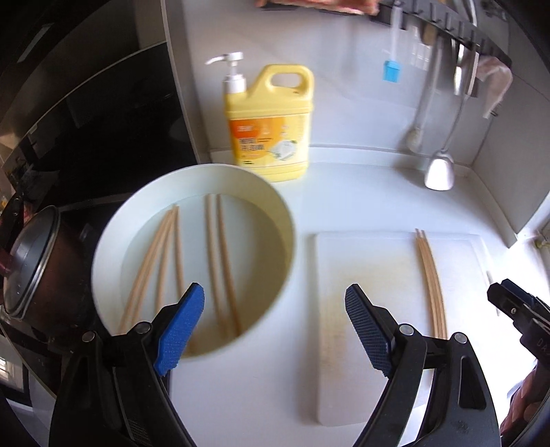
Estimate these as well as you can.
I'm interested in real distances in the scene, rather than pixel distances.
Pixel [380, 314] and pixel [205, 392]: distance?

236 millimeters

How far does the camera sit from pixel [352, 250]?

293 millimeters

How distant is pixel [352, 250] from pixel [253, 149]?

225 millimeters

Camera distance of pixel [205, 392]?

191 millimeters

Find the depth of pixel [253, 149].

331 millimeters

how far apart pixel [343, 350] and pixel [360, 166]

378 millimeters

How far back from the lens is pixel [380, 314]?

79 millimeters

